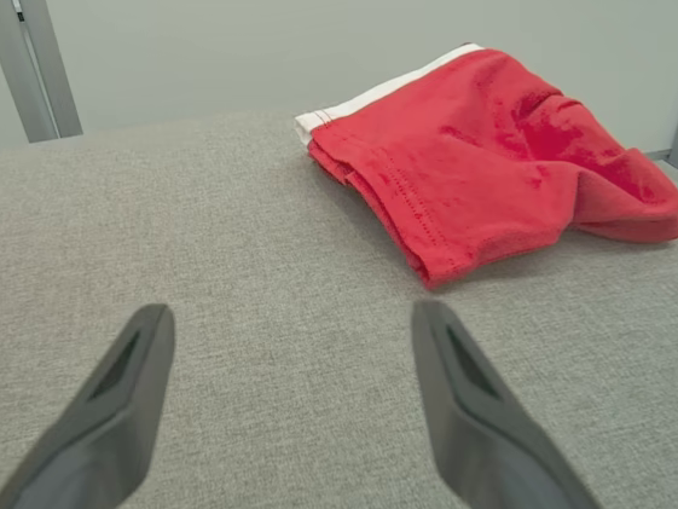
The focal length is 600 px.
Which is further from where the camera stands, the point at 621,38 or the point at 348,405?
the point at 621,38

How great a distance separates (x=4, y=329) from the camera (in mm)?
248

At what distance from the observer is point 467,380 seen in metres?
0.09

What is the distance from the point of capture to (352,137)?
0.33 m

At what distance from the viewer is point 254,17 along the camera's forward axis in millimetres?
721

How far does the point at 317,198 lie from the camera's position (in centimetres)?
33.6

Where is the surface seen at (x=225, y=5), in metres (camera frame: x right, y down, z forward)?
(-0.136, -0.297, 0.703)

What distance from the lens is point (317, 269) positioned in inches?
11.22

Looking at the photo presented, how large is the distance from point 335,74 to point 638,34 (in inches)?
18.26

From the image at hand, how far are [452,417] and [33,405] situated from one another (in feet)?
0.62

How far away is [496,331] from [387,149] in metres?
0.10

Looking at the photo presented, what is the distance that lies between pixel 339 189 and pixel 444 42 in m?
0.55

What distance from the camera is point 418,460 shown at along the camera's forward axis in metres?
0.21

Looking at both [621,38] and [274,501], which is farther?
[621,38]

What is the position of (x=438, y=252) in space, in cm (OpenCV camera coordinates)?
(4.3, -0.1, 27.0)

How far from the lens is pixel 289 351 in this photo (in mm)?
244

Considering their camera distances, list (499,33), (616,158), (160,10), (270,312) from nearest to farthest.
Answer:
(270,312), (616,158), (160,10), (499,33)

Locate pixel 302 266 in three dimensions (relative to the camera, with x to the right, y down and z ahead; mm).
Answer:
(-18, 6, 286)

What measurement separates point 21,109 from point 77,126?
0.225ft

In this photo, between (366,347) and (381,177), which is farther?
(381,177)

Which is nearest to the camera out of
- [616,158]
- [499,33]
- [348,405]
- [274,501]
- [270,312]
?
[274,501]

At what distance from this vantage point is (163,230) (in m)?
0.31

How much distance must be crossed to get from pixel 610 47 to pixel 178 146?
752 mm
